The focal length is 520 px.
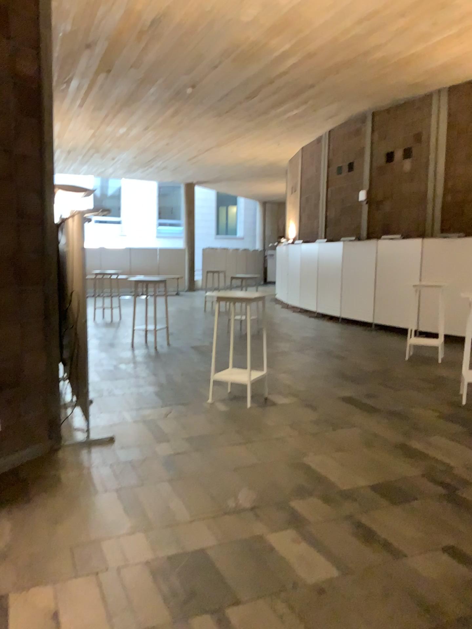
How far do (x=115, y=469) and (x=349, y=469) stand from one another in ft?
5.61

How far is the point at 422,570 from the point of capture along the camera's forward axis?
262 cm

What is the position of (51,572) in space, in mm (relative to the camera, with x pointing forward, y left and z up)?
(2570, 903, -1305)

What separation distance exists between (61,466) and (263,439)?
163cm

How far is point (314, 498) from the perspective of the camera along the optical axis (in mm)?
3369

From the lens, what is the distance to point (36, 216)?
3.98m

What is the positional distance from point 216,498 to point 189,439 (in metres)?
1.10

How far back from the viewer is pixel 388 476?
3719 mm

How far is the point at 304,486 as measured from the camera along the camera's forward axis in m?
3.55

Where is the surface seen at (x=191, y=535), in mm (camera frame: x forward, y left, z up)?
(2916, 242, -1275)

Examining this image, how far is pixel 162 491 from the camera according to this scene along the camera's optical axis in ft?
11.3

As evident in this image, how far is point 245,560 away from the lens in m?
2.68

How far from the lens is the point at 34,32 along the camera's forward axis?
381 cm

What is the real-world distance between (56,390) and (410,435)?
306 centimetres

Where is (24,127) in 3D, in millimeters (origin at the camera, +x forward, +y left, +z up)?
(3848, 1552, 1327)

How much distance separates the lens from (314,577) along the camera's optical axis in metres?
2.55

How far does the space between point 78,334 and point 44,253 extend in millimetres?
802

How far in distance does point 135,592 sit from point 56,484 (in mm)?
1352
